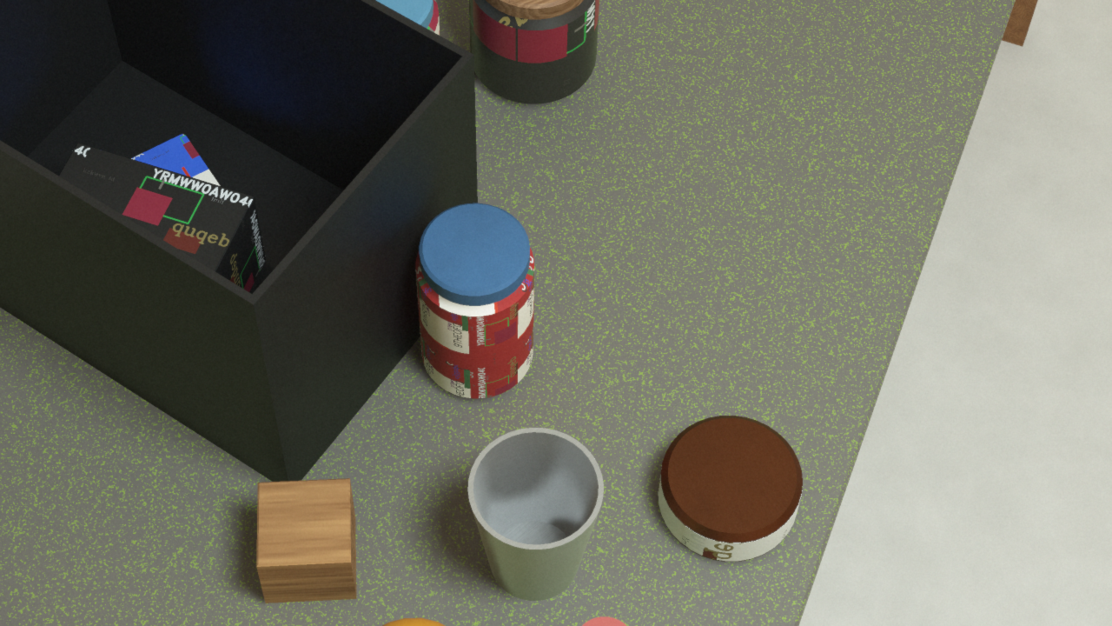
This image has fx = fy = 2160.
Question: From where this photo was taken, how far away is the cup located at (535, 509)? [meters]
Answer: 1.29 meters

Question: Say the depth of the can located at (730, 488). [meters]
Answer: 1.28 meters

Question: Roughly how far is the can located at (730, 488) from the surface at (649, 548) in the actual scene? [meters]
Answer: 0.06 meters

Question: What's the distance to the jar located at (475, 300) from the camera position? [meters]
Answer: 1.25 meters

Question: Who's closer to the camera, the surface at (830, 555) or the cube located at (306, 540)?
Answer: the cube located at (306, 540)

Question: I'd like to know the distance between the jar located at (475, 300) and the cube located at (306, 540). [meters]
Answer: 0.17 meters

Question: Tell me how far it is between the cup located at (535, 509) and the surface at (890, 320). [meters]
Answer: 0.27 meters

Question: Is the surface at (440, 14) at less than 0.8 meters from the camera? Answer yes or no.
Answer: no

